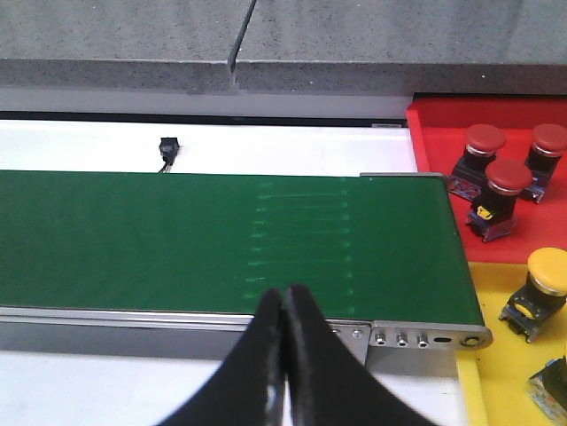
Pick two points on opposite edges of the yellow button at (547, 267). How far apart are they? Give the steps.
Real span ≈ 3.5 cm
Opposite edges: (547, 248), (547, 293)
Span in pixels = 293 - 248 = 45 px
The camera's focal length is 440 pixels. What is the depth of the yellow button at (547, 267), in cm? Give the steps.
Depth = focal length × real span / span in pixels = 440 × 3.5 / 45 = 34.2 cm
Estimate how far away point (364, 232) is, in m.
0.357
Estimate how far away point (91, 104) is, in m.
0.593
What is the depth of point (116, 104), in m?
0.590
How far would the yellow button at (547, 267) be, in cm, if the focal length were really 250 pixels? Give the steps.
Depth = focal length × real span / span in pixels = 250 × 3.5 / 45 = 19.4 cm
